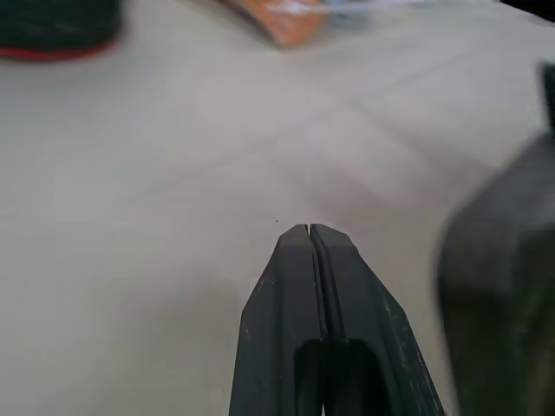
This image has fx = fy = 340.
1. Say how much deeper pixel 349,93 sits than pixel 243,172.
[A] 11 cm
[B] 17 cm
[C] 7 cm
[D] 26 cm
[C]
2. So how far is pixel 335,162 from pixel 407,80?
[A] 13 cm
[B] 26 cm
[A]
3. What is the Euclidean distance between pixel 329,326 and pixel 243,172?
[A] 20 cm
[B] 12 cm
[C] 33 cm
[B]
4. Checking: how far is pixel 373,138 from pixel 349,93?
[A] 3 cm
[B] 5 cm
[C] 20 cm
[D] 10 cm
[B]
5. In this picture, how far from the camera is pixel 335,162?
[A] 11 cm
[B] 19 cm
[B]
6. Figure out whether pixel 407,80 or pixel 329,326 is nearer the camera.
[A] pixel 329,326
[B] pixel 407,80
[A]
